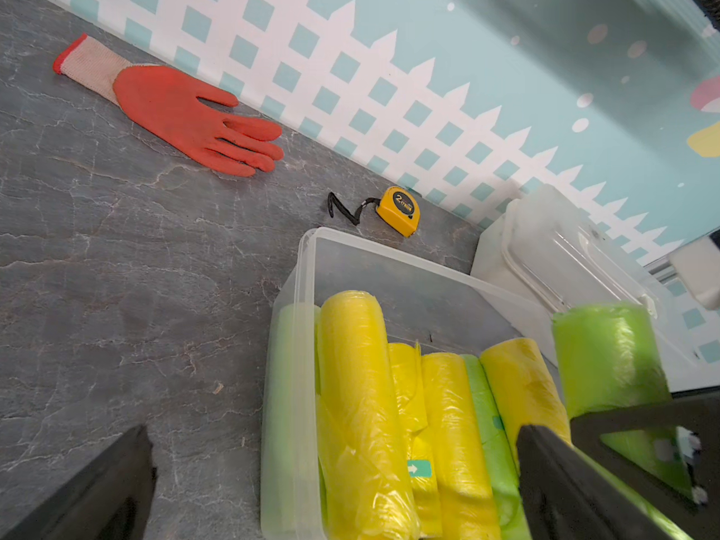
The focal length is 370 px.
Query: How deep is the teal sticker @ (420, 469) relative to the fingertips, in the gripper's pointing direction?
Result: ~11.0 centimeters
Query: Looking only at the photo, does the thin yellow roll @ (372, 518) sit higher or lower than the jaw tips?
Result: lower
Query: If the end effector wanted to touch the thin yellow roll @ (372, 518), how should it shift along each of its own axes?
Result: right 2.1 centimeters / down 11.9 centimeters / forward 4.9 centimeters
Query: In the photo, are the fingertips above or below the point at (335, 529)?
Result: above
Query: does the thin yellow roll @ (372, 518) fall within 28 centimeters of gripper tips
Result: yes
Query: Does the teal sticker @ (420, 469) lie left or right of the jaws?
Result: right
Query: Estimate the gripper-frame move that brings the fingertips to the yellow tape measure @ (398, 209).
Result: right 8.8 centimeters / down 9.8 centimeters / forward 38.9 centimeters
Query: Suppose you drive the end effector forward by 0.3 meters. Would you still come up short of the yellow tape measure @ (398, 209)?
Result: yes
